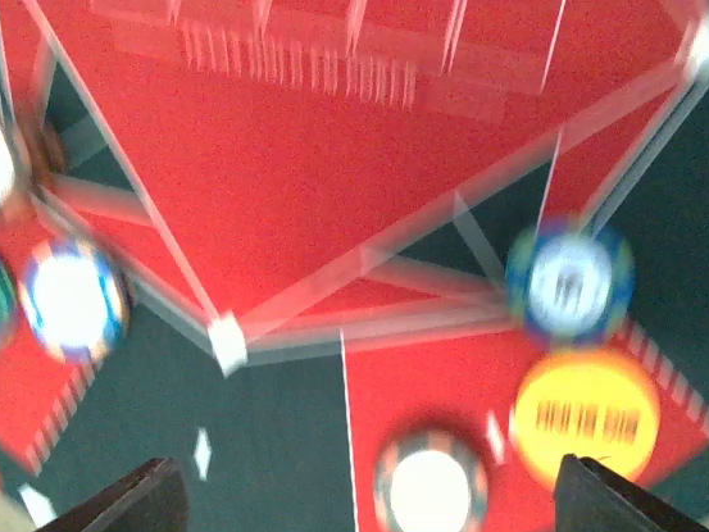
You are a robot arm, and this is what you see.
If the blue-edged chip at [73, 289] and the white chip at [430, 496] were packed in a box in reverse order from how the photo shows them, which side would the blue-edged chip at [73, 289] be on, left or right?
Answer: Right
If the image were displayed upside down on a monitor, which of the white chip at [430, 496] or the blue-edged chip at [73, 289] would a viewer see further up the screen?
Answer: The white chip
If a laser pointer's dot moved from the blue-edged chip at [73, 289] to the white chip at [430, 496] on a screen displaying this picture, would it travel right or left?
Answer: Right
